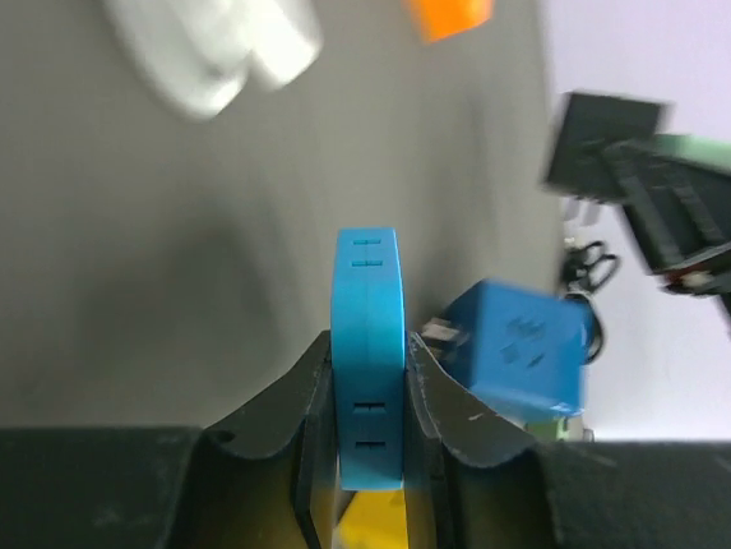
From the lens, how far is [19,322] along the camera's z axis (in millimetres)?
111

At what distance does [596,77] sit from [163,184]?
604 millimetres

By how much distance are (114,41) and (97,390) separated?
0.300 feet

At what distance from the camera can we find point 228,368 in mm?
163

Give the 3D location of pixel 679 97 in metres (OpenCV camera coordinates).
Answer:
(0.360, -0.202, 0.566)

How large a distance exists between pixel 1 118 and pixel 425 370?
109 millimetres

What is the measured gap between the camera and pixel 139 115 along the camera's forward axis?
13.8 cm

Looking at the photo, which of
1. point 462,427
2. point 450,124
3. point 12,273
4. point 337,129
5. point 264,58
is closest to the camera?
point 462,427

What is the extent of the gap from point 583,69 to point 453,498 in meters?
0.661

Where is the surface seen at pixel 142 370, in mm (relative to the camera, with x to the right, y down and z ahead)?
(-61, 27, 136)

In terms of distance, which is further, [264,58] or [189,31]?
[264,58]

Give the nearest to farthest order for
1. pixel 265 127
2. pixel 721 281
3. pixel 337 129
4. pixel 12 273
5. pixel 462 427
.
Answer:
pixel 462 427 < pixel 12 273 < pixel 265 127 < pixel 337 129 < pixel 721 281

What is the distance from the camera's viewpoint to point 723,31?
1.726ft

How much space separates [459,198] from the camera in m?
0.340

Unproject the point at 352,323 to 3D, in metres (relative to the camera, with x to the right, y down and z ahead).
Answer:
(-0.003, 0.011, 0.115)

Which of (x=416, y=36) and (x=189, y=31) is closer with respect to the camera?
(x=189, y=31)

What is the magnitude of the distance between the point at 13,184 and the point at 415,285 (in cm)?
20.0

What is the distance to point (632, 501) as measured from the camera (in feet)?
0.100

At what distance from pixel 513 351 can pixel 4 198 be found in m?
0.212

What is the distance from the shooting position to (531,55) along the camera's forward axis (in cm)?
52.6

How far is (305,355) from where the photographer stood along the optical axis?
122mm

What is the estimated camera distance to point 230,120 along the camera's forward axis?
167 mm
